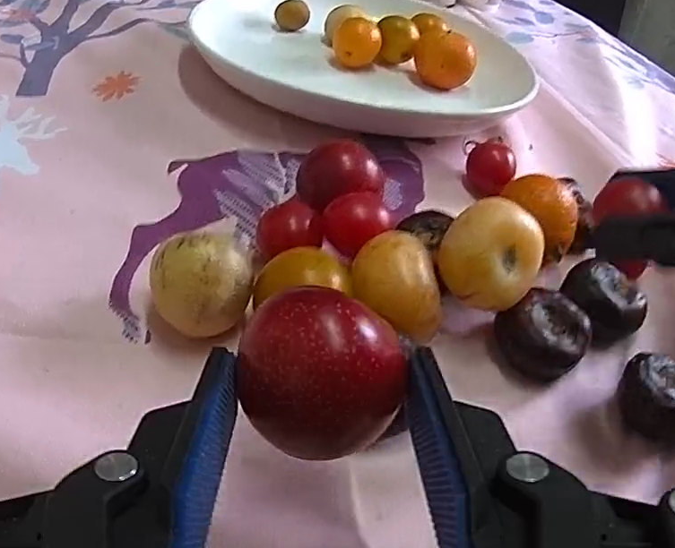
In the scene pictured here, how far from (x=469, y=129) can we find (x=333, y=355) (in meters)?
0.245

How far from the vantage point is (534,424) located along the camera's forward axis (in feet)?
0.640

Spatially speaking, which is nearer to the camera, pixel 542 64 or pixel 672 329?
pixel 672 329

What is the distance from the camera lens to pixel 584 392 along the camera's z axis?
209 millimetres

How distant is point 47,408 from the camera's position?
166mm

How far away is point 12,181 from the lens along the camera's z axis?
0.245 metres

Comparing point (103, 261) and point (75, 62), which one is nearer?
point (103, 261)

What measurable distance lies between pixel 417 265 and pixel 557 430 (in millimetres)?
84

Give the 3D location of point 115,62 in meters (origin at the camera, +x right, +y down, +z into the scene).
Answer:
(-0.163, -0.153, 0.359)

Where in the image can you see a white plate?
[256, 69]

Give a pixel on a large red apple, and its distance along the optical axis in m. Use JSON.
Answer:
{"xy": [324, 369], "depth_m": 0.108}

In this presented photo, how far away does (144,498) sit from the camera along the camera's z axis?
7.5cm

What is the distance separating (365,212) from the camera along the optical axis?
0.227m

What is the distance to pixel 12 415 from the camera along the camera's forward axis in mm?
158

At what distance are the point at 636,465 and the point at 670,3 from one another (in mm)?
1777

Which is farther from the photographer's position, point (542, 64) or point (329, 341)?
point (542, 64)

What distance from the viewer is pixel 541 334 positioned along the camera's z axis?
205mm

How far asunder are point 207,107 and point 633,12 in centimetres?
176.0

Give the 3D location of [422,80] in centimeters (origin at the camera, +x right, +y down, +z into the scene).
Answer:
(6.3, -14.1, 38.2)
